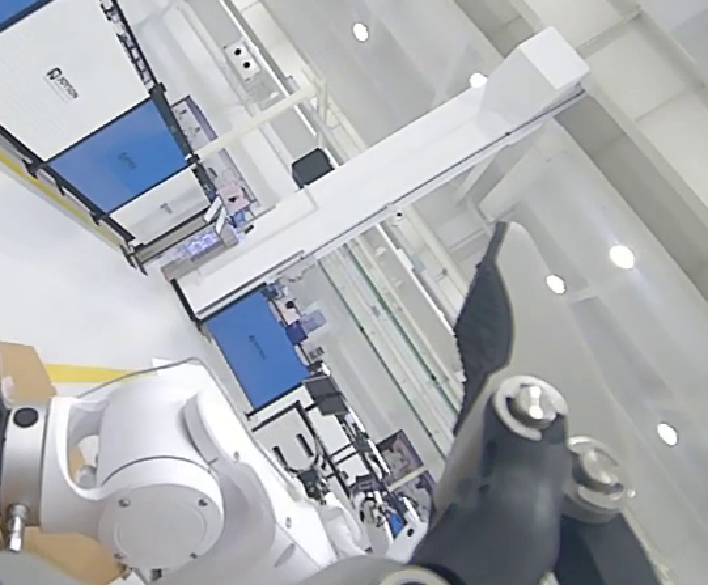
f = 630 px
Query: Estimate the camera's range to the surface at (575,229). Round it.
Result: About 6.94m
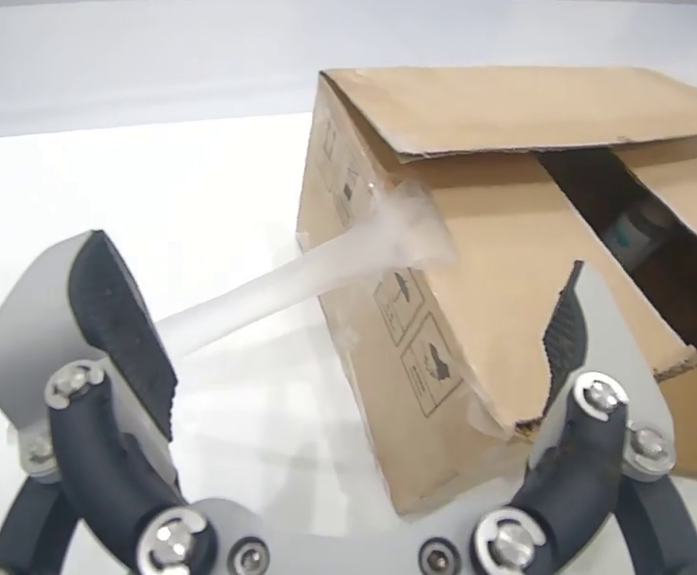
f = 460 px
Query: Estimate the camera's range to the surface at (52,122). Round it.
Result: About 1.32m
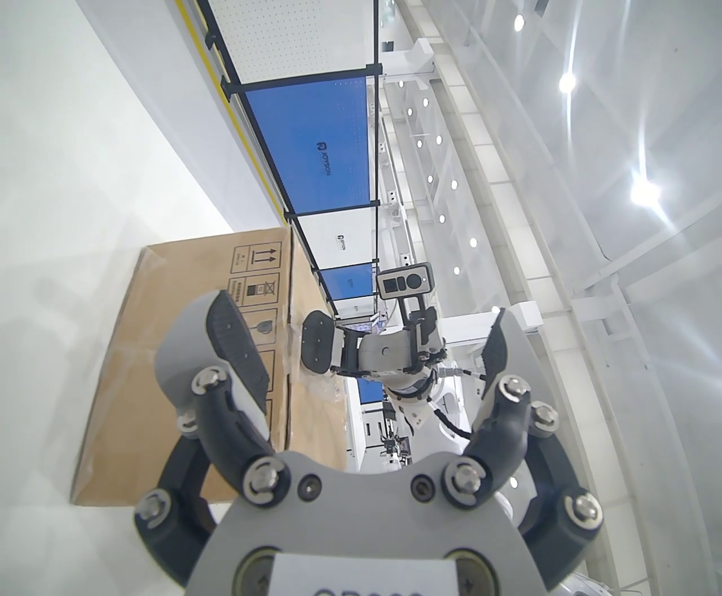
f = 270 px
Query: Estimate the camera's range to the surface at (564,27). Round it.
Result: About 3.79m
